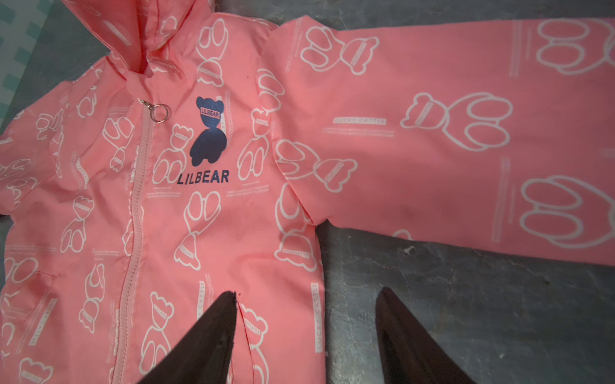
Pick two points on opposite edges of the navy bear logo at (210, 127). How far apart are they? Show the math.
Actual span ≈ 5.9 cm
Edges: (206, 159), (214, 101)
Apparent span = √((214 - 206)² + (159 - 101)²) = 59 px
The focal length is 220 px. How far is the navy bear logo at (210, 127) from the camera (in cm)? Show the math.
Depth = focal length · actual span / apparent span = 220 · 5.9 / 59 = 22.0 cm
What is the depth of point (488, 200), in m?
0.144
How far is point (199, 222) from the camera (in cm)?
20.8
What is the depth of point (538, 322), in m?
0.126
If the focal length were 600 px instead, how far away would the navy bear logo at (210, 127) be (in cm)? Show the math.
Depth = focal length · actual span / apparent span = 600 · 5.9 / 59 = 60.0 cm
